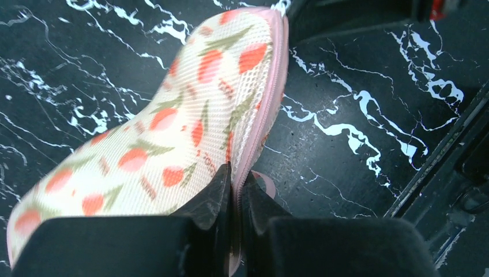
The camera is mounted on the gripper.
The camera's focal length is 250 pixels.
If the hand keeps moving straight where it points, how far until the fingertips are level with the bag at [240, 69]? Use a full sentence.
Along the tool axis, the bag at [240, 69] sits beyond the tool tip by 0.041 m.
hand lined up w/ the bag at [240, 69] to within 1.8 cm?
no
